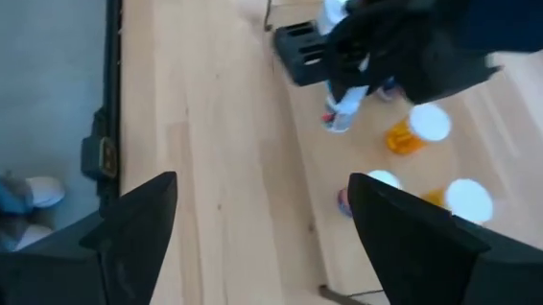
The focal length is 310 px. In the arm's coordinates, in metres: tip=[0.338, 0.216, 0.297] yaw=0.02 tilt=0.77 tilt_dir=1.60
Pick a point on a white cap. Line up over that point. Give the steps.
White cap: at (430, 119)
Going straight down, the gripper lands at: (247, 244)
Gap right in the picture ~ 0.203 m
Gap up in the picture ~ 0.122 m
Picture right, in the arm's axes = (cos(yaw), sin(yaw)) = (cos(0.02), sin(0.02)) = (1.000, 0.020)
Picture up, in the arm's axes = (-sin(yaw), cos(yaw)) = (-0.020, 1.000)
Move = gap right * picture right + gap up * picture up = 0.203 * (1.000, 0.020) + 0.122 * (-0.020, 1.000) = (0.201, 0.126) m
Goal = tip + move = (0.338, 0.216) + (0.201, 0.126) = (0.539, 0.342) m
Length of the move = sqrt(0.201**2 + 0.126**2) = 0.237 m
Already lined up (within 0.02 m)? 0.237 >= 0.02, so no
